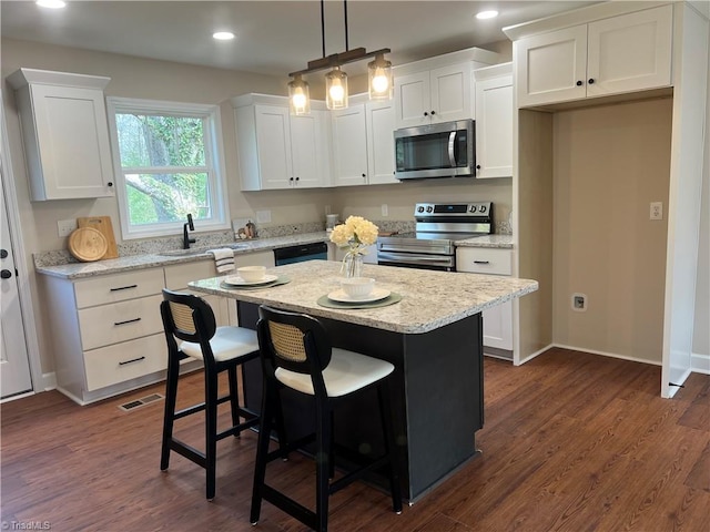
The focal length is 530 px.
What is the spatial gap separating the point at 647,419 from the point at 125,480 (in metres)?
2.73

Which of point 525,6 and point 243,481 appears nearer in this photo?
point 243,481

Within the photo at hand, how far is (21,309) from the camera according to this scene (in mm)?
3668

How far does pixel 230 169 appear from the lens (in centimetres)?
477

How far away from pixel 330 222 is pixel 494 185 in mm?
1803

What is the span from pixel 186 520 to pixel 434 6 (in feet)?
10.1

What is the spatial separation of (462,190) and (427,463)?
274cm

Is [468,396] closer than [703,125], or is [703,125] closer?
[468,396]

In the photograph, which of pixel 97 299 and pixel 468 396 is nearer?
pixel 468 396

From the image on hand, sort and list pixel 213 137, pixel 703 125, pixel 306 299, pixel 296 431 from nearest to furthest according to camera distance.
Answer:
1. pixel 306 299
2. pixel 296 431
3. pixel 703 125
4. pixel 213 137

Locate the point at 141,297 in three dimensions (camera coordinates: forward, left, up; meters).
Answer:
(3.66, 1.48, -0.22)

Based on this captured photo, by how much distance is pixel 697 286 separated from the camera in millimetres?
3471

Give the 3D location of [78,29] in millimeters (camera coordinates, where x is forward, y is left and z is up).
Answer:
(3328, 1741, 1490)

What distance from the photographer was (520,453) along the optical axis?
2611mm

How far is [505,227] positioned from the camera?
4270 millimetres

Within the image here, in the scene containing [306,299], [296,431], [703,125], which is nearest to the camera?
[306,299]

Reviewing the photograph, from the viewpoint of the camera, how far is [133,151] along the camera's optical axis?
13.9 feet

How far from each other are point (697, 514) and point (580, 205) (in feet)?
7.66

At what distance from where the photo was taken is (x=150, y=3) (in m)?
2.95

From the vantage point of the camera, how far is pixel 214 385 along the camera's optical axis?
2.34 m

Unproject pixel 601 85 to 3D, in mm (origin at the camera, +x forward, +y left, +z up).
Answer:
(3148, -1469, 1073)

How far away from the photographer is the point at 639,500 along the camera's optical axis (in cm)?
219

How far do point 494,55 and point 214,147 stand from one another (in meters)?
2.46
